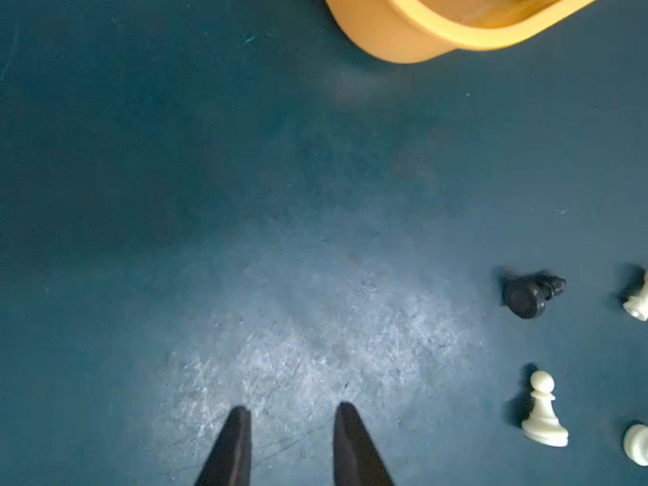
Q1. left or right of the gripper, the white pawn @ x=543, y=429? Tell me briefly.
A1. Looks like right.

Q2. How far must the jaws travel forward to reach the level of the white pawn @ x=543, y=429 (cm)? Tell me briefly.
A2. 9.1 cm.

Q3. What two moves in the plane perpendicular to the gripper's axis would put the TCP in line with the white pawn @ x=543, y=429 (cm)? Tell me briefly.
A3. The gripper should go 14.8 cm right and 12.4 cm down.

